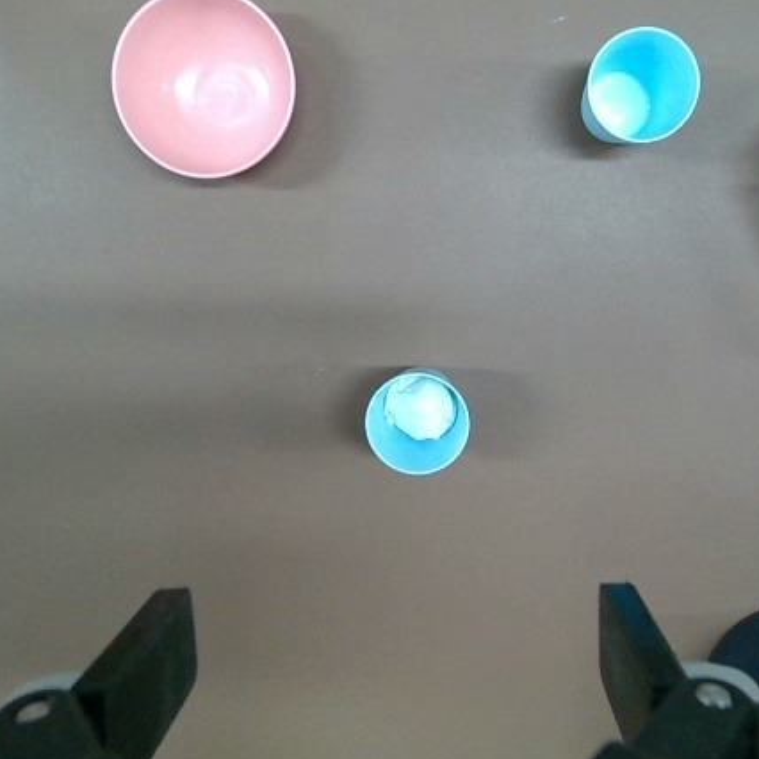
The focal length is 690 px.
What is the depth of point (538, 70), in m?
0.542
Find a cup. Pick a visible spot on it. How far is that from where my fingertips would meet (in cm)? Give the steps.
Where the fingertips would meet: pixel (399, 594), depth ≈ 16.4 cm
Cup: pixel (644, 81), depth ≈ 53.1 cm
Ahead = object depth - fingertip depth = 53.1 - 16.4 = 36.7 cm
Right of the fingertips ≈ 16.5 cm
Down from the fingertips ≈ -26.3 cm
Total distance = √(ahead² + right² + down²) = √(36.7² + 16.5² + (-26.3)²) = 48.1 cm
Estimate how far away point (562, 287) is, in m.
0.568
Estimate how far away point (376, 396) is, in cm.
55.0
